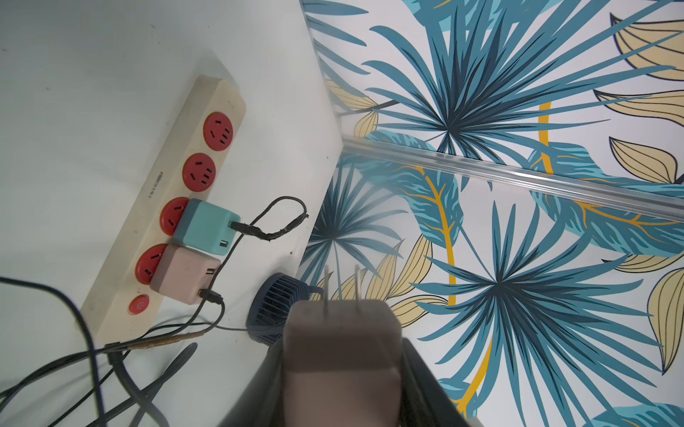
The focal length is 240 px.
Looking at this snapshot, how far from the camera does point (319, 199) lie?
625 millimetres

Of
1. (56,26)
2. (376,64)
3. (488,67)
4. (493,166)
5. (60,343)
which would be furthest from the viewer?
(493,166)

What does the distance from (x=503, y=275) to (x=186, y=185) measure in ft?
2.066

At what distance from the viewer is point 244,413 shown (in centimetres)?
6.1

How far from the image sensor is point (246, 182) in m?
0.352

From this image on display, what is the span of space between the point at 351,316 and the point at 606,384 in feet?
2.225

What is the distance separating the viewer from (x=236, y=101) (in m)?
0.266

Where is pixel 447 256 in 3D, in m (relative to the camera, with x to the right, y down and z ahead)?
(0.258, 0.101, 0.583)

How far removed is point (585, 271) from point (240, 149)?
2.380 feet

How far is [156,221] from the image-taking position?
0.214m

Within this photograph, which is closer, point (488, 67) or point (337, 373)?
point (337, 373)

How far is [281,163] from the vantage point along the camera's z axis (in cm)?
42.6

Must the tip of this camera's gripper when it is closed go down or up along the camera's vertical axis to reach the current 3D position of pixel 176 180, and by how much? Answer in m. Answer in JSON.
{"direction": "up", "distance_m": 0.078}

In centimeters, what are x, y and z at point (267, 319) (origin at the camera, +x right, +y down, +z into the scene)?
(-13.5, 18.2, 43.7)

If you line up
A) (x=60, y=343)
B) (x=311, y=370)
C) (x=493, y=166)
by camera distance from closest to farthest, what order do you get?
1. (x=311, y=370)
2. (x=60, y=343)
3. (x=493, y=166)

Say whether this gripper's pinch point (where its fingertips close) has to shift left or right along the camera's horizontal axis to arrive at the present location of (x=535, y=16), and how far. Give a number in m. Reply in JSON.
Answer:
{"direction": "right", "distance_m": 0.260}

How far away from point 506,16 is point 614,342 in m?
0.599

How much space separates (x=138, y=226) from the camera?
0.211 m

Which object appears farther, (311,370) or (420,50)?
(420,50)

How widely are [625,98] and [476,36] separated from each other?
0.833ft

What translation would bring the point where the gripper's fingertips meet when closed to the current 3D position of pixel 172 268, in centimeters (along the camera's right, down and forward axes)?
(-15.1, -0.3, 11.9)

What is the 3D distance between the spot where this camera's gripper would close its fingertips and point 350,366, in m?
0.020

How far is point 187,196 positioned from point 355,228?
46.2cm

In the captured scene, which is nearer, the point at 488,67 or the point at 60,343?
the point at 60,343

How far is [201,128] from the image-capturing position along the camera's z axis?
23.5 cm

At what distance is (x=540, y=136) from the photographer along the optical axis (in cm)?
49.0

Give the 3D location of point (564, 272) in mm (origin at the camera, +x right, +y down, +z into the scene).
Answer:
(492, 124, 527)
